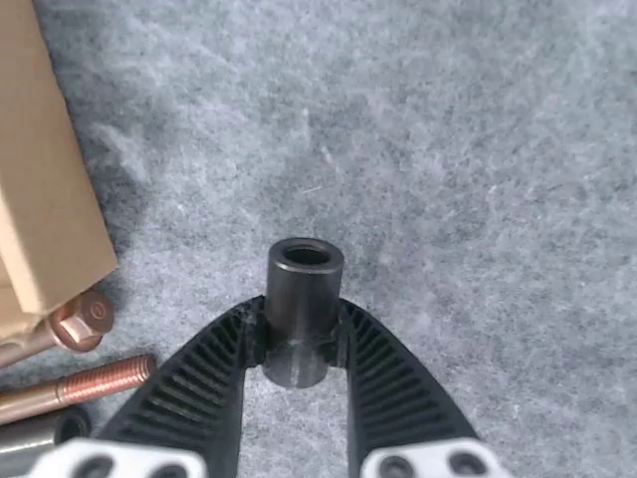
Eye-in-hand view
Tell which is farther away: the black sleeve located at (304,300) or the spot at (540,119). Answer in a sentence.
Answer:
From the camera's viewpoint, the farther of the black sleeve located at (304,300) and the spot at (540,119) is the spot at (540,119).
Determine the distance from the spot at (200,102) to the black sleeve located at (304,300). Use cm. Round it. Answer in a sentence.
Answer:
Between the spot at (200,102) and the black sleeve located at (304,300), the distance is 7 centimetres.
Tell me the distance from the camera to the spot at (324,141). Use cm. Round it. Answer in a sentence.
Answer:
Seen from the camera, the spot at (324,141) lies at a depth of 13 centimetres.
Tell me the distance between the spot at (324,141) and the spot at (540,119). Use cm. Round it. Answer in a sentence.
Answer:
distance from the spot at (324,141) to the spot at (540,119) is roughly 6 centimetres
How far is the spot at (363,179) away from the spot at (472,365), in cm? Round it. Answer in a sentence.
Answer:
The direct distance between the spot at (363,179) and the spot at (472,365) works out to 7 centimetres.
